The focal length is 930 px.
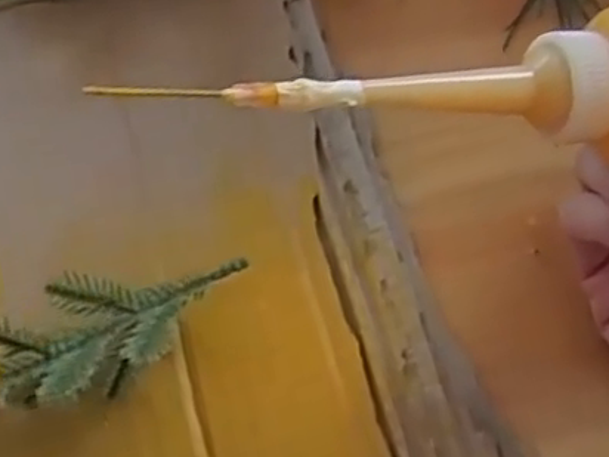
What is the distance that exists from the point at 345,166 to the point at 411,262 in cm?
4.3

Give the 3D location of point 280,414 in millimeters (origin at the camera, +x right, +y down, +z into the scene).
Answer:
(-6, 57, 296)

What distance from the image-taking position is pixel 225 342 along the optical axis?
0.30m

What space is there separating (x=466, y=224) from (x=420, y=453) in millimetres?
80

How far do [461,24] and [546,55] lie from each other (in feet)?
0.44

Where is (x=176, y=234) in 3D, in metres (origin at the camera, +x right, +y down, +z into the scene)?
(-0.041, 0.001, 0.323)

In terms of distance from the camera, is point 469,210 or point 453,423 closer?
point 453,423

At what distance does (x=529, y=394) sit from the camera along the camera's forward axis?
0.961 feet

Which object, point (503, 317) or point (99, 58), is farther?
point (99, 58)

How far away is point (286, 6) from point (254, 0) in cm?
1.2

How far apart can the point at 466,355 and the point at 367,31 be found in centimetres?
13.5

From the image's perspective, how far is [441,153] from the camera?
33.7 centimetres

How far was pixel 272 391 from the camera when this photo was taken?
0.30 m

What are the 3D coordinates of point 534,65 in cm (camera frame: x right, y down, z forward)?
(5.8, -4.1, 23.0)

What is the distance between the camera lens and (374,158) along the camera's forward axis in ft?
1.10

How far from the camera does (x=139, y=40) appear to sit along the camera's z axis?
0.36 m

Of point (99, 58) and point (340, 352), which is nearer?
point (340, 352)

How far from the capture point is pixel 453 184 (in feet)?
1.08

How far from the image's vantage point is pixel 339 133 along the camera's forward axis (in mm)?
337

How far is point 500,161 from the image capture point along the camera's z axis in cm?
33.3

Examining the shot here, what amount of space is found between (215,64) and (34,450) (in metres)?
0.14
